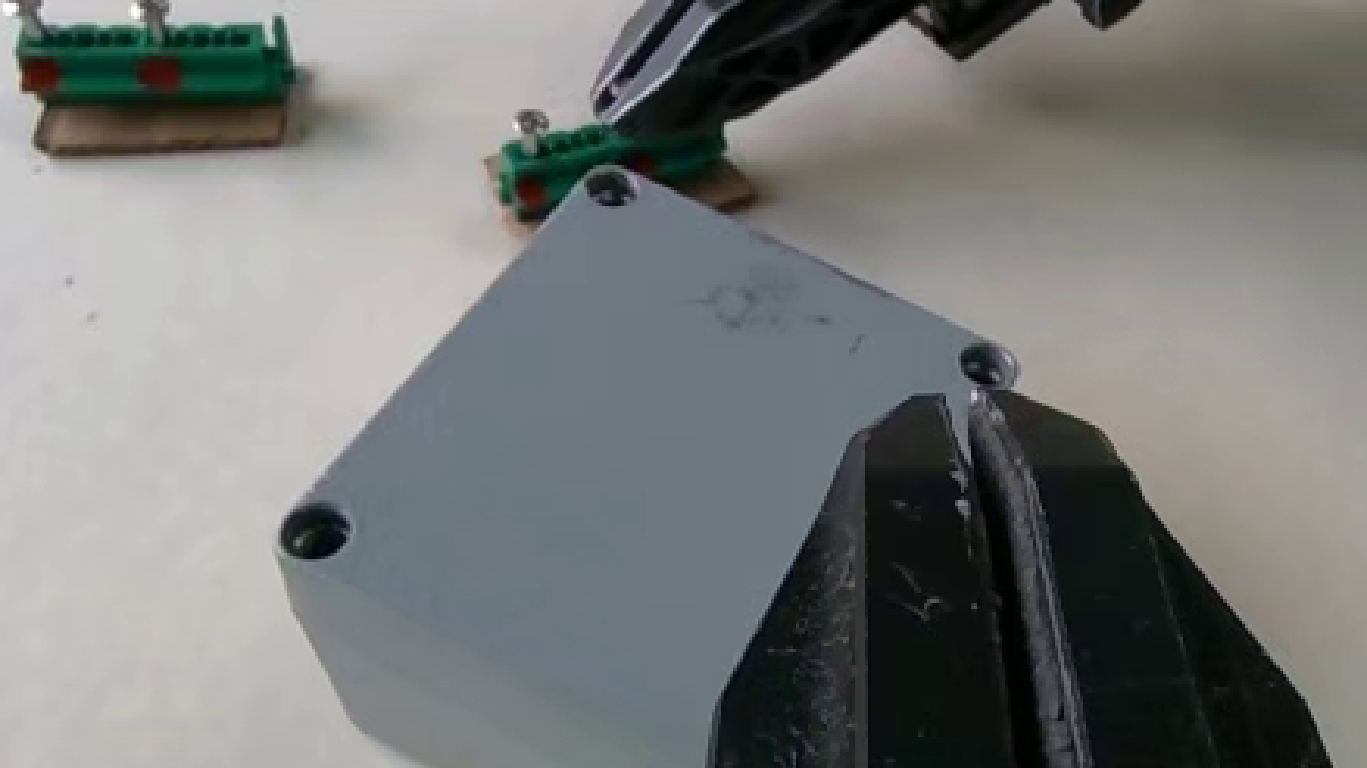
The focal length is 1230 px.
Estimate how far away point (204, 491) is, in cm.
20.5
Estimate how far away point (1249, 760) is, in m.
0.062
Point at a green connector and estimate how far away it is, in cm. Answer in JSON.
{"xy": [148, 64], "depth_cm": 23.8}
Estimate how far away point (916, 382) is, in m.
0.173
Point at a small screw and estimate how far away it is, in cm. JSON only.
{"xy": [23, 7], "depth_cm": 22.7}
